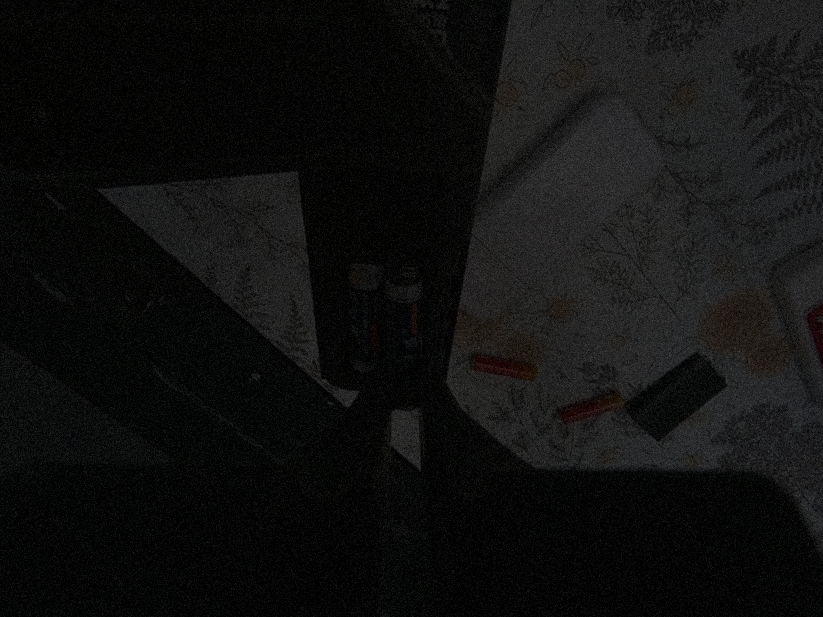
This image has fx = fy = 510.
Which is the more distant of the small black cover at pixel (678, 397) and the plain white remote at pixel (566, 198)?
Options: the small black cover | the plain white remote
the small black cover
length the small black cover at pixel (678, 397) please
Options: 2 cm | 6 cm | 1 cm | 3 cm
6 cm
